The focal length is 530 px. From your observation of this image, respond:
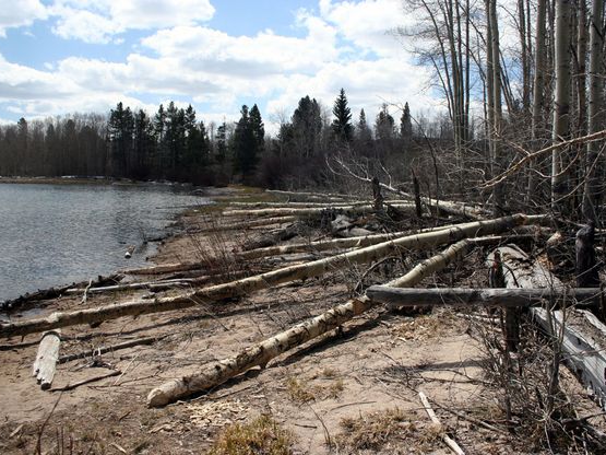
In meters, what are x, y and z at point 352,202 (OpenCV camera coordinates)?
(1.34, -0.67, 14.52)

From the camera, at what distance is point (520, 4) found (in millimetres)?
17222

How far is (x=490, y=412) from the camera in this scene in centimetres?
381

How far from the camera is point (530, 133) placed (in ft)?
29.2

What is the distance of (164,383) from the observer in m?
5.28

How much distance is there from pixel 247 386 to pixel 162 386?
796 millimetres

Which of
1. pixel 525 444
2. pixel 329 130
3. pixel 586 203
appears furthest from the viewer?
pixel 329 130

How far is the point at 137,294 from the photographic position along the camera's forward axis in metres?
10.8

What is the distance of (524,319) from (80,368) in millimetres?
4988

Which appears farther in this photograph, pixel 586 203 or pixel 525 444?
pixel 586 203

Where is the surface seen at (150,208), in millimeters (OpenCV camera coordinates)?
(-10085, -1260, 35157)

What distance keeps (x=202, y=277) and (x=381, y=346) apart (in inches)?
193

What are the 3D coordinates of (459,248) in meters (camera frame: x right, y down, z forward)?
(2.27, 0.31, 7.73)

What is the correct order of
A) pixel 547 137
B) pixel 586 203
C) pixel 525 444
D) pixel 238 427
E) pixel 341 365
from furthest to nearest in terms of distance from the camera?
1. pixel 547 137
2. pixel 586 203
3. pixel 341 365
4. pixel 238 427
5. pixel 525 444

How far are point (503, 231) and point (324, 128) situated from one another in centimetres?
6714

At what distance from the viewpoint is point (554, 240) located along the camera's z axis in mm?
6664

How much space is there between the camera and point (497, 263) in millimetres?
4813

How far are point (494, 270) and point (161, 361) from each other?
396 cm

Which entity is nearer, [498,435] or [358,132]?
[498,435]

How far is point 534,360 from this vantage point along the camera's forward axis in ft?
12.1

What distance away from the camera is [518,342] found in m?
4.03

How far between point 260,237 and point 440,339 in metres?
9.33

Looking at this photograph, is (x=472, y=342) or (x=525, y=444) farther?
(x=472, y=342)
